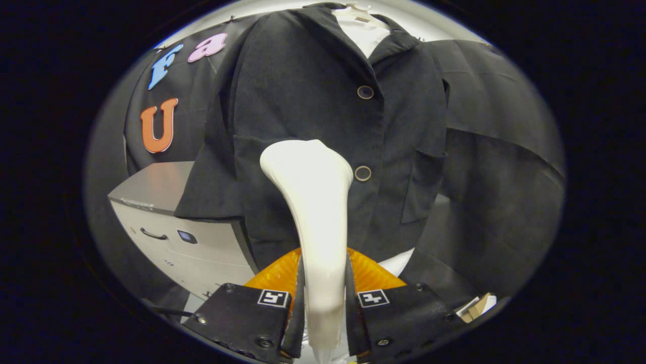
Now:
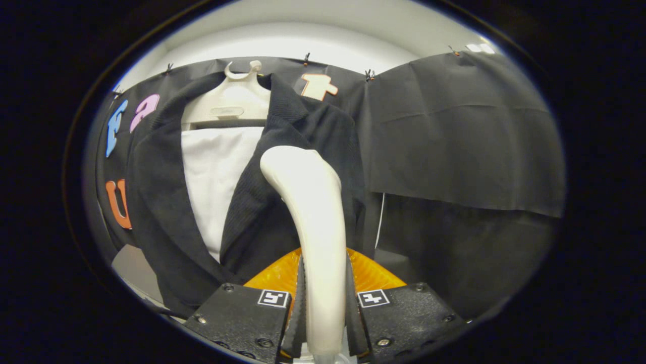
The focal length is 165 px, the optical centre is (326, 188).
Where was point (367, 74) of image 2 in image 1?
[420, 38]
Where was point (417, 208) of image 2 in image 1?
[464, 146]
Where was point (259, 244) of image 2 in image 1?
[397, 72]
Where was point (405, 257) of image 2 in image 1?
[447, 199]
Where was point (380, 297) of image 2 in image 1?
on the gripper
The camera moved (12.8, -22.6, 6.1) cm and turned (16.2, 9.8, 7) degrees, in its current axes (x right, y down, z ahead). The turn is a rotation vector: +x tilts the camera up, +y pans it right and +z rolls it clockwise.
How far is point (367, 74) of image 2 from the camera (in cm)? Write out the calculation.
In image 1: (420, 38)
Lens distortion: too large to triangulate
Depth by eye ≈ 77.3 cm
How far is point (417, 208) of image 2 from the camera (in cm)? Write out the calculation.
In image 1: (464, 146)
Lens distortion: too large to triangulate
Depth by eye ≈ 65.4 cm
